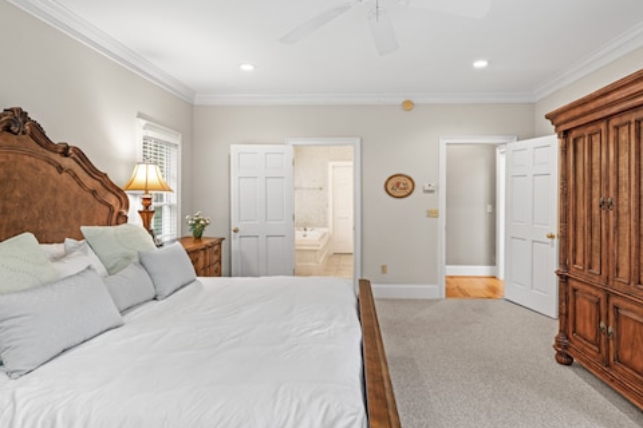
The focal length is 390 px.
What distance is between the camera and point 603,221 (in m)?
2.54

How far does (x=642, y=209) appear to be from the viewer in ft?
7.15

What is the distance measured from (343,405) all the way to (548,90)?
463 cm

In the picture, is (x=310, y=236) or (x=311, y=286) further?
(x=310, y=236)

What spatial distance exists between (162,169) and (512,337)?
13.3 ft

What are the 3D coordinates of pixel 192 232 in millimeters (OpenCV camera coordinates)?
(-1485, 205, 4682)

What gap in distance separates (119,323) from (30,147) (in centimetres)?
142

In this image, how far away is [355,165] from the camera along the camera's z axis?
5.06m

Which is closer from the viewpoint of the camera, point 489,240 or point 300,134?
point 300,134

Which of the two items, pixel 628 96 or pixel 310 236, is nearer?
pixel 628 96

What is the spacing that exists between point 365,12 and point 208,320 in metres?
2.31

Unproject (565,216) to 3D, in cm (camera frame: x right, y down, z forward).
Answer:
(191, 1, 297)

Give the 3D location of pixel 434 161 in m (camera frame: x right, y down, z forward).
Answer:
(1.47, -0.69, 5.00)

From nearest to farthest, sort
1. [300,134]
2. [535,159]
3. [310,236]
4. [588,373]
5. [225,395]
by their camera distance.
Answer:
1. [225,395]
2. [588,373]
3. [535,159]
4. [300,134]
5. [310,236]

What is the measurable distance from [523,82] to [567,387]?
3317 millimetres

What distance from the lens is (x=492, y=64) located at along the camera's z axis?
3.87 m

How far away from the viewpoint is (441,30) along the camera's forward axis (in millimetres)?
3055

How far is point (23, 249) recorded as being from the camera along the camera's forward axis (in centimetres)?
200

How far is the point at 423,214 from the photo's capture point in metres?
5.04

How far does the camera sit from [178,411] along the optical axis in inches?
49.6

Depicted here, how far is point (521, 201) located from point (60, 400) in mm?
4595

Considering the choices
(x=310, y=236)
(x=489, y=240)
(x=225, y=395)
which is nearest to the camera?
(x=225, y=395)

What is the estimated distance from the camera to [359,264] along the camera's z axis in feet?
16.8
